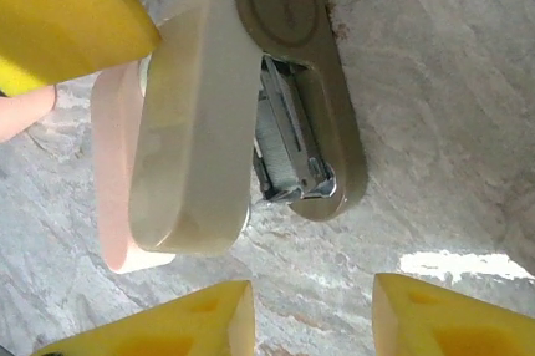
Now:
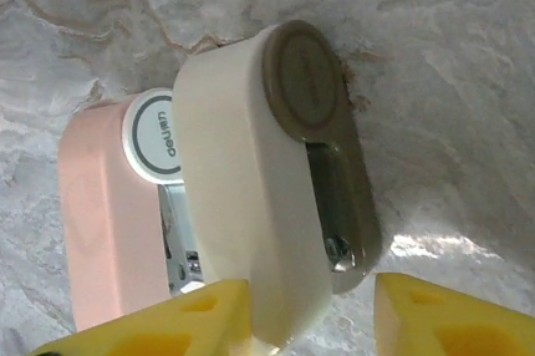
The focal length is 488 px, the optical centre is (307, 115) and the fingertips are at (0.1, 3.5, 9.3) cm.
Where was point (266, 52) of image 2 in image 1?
out of view
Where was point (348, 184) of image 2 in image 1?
[328, 107]
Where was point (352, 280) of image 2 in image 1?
[338, 206]
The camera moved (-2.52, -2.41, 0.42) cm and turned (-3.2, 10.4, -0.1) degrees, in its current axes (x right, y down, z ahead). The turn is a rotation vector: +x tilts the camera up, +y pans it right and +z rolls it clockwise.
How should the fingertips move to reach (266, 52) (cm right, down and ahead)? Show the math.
In image 1: out of view, so can't triangulate
Depth by eye ≈ 9.3 cm
Right of the camera = (x − centre x) × depth / focal length = (266 − 307) × 9.3 / 488 = -0.8 cm
Down from the camera = (y − centre y) × depth / focal length = (52 − 115) × 9.3 / 488 = -1.2 cm
Offset = (right, down, depth) − fingertips = (-0.8, -1.2, 9.3) − (0.1, 3.5, 9.3) = (-0.9, -4.7, 0.0) cm
Would the fingertips close on that exact spot? no
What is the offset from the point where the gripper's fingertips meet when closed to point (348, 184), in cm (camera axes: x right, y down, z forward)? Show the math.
In image 1: (328, 107)
Lens distortion: small
Corrected for the turn = (328, 107) rotated by (3.2, -10.4, 0.1) degrees = (239, 79)
Shift in x = 239 − 348 = -109 px
Pixels from centre = 239 − 307 = -68 px
Depth = (focal length × move right − pixels from centre × move ahead) / shift = (488 × (-2.52) − (-68) × 0.42) / (-109) = (-1229.76 − (-28.56)) / (-109) = -1201.2 / (-109) = 11.0 cm
Right of the camera = (x − centre x) × depth / focal length = (348 − 307) × 11.0 / 488 = 0.9 cm
Down from the camera = (y − centre y) × depth / focal length = (184 − 115) × 11.0 / 488 = 1.6 cm
Offset = (right, down, depth) − fingertips = (0.9, 1.6, 11.0) − (0.1, 3.5, 9.3) = (0.8, -1.9, 1.7) cm
Would the fingertips close on that exact spot? no
